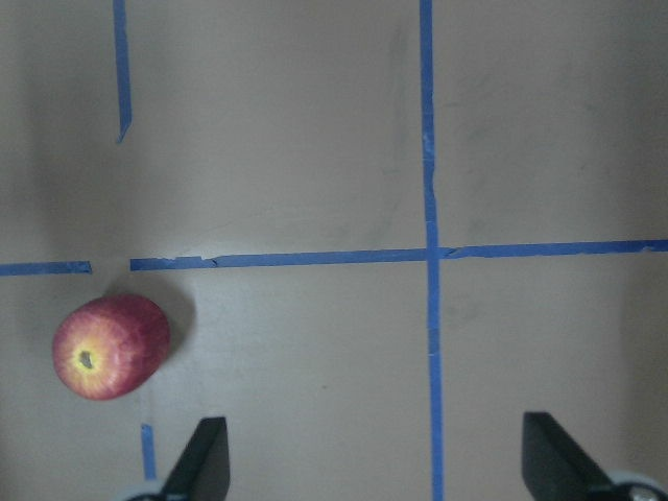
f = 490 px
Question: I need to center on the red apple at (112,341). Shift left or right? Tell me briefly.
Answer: Looks like left.

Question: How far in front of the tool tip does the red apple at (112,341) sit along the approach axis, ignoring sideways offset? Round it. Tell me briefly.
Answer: 0.18 m forward.

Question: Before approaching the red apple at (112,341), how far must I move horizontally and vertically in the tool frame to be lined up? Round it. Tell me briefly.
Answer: It's 0.17 m left and 0.03 m down.

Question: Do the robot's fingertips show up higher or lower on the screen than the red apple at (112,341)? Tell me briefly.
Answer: In the 2D image, the robot's fingertips appear lower than the red apple at (112,341).

